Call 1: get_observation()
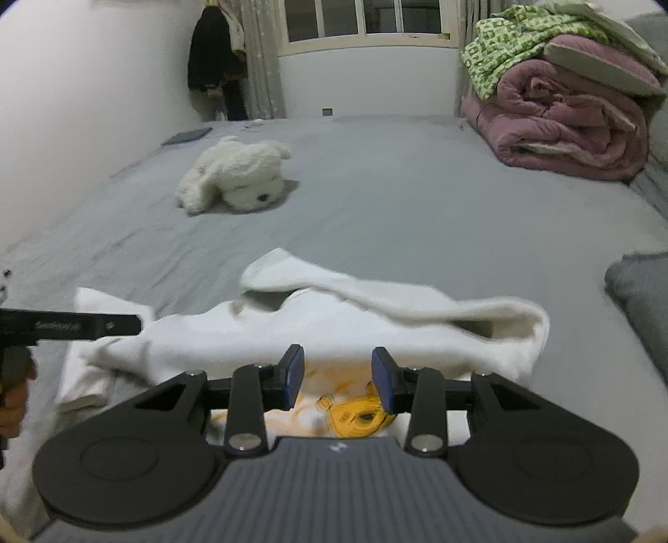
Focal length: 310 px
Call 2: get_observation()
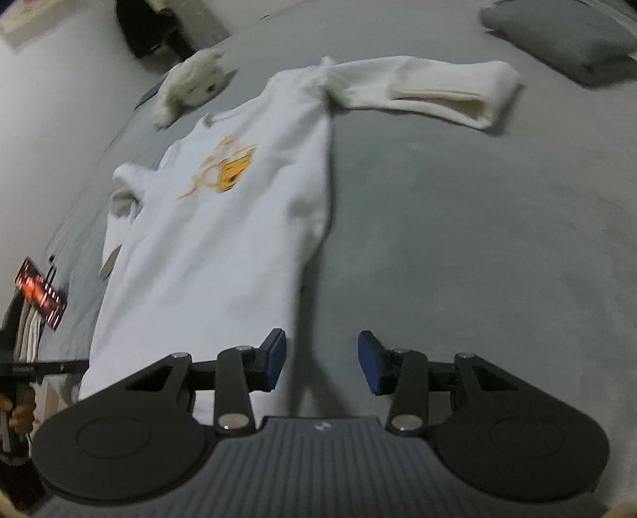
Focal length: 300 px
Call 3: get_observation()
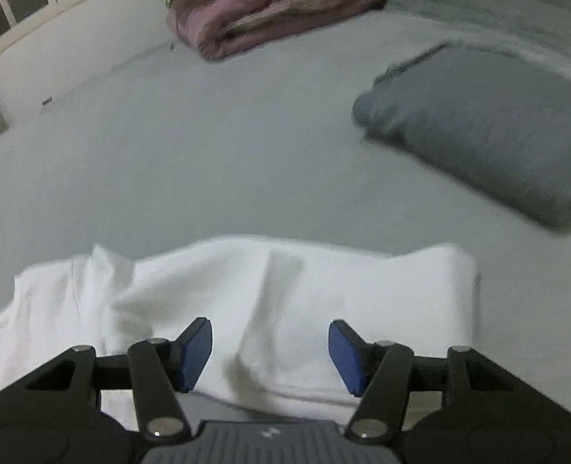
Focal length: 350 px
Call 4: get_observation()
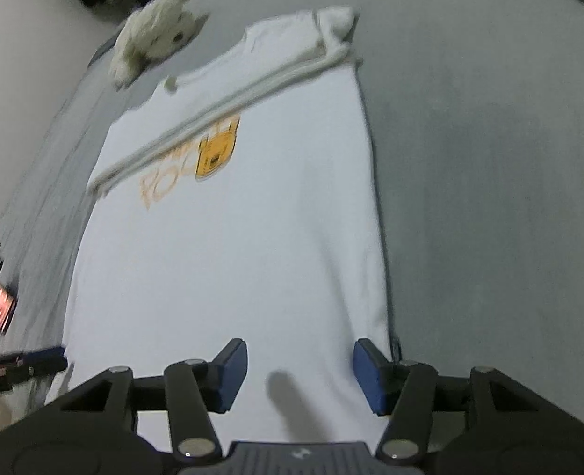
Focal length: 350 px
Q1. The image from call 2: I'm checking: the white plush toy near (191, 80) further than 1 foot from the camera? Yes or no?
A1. yes

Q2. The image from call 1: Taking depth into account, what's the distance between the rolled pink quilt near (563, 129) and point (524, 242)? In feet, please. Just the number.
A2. 1.6

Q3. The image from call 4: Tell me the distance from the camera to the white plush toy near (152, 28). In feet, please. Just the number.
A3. 1.7

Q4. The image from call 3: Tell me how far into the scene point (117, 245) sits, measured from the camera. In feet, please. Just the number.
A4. 1.0

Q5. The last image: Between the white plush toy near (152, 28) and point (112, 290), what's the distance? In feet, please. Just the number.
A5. 1.7

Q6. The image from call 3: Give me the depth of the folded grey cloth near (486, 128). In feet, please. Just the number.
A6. 0.7

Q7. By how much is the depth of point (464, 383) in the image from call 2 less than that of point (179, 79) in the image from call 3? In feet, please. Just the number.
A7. 1.9

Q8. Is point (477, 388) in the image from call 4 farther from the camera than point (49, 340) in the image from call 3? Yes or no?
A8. no

